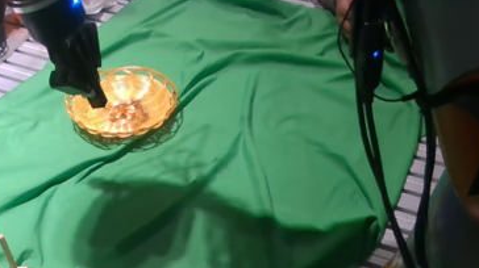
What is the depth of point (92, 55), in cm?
80.0
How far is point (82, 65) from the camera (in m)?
0.776
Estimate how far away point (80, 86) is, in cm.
77.6
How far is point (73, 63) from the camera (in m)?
0.765
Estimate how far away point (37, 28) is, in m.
0.722
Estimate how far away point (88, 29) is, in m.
0.814
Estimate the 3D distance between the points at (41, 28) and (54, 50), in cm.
3.2
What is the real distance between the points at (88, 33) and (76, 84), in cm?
9.0
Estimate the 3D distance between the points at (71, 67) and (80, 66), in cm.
1.4
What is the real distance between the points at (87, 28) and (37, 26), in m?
0.108
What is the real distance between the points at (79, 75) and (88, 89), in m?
0.022
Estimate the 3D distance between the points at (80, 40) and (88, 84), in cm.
5.7
